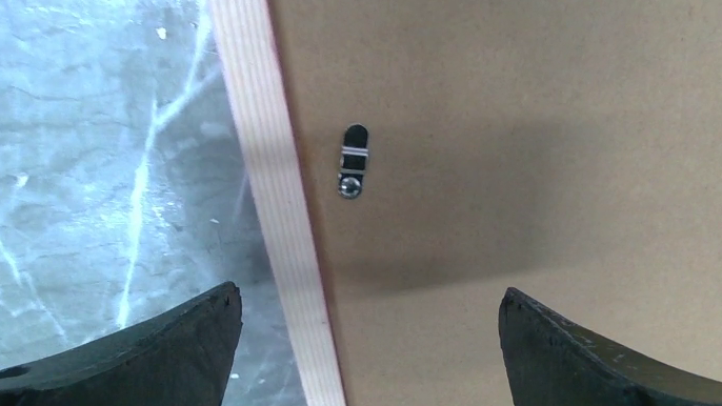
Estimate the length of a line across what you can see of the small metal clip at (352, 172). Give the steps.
Physical span ≈ 2.6 cm
Opposite edges: (349, 199), (358, 124)
Span in pixels = √((358 − 349)² + (199 − 124)²) = 76 px
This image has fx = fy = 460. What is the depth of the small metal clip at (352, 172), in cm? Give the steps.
Depth = focal length × physical span ÷ span in pixels = 460 × 2.6 ÷ 76 = 15.7 cm
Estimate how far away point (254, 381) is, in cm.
18.5
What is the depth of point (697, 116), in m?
0.166
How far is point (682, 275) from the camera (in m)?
0.198
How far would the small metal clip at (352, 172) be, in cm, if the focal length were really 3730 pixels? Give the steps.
Depth = focal length × physical span ÷ span in pixels = 3730 × 2.6 ÷ 76 = 127.6 cm
